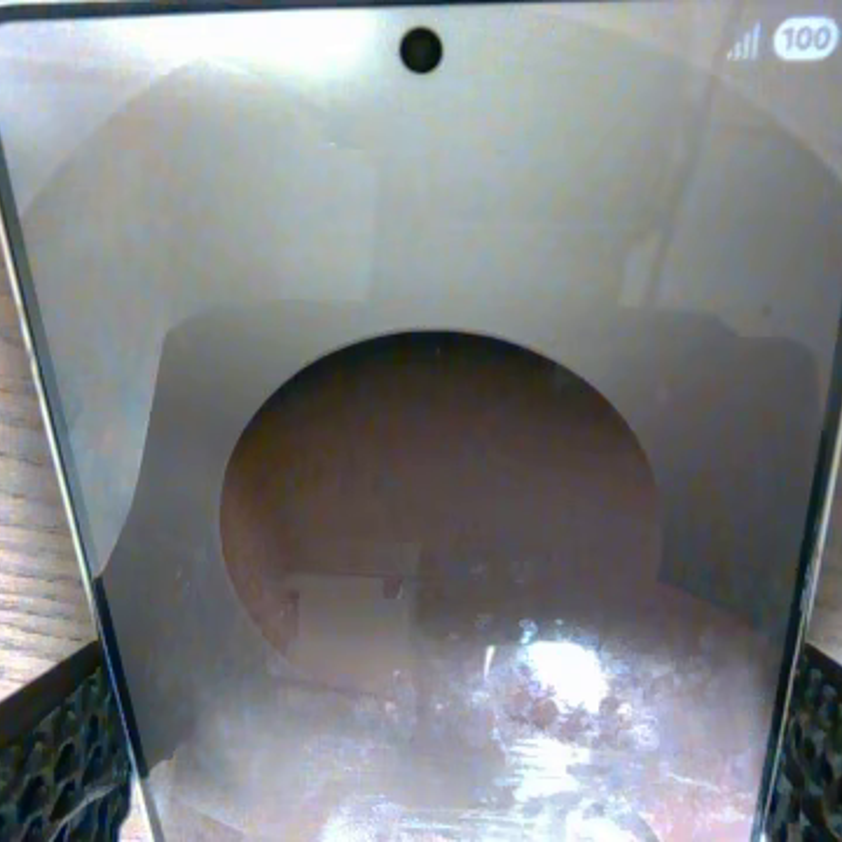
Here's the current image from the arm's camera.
For the jaws to reach the phone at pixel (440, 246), they need to travel 0 millimeters left, 56 millimeters up and 0 millimeters forward.
